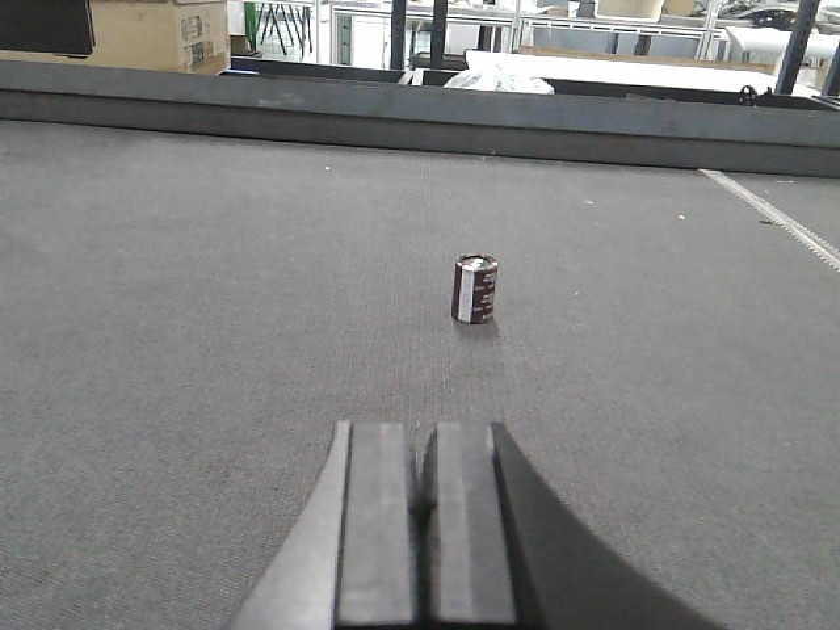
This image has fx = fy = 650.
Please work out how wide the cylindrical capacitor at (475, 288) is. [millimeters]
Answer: 29 mm
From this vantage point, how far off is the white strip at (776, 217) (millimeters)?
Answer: 706 mm
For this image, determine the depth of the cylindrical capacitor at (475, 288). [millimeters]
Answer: 448 mm
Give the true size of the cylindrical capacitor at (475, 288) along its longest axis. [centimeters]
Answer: 5.0 cm
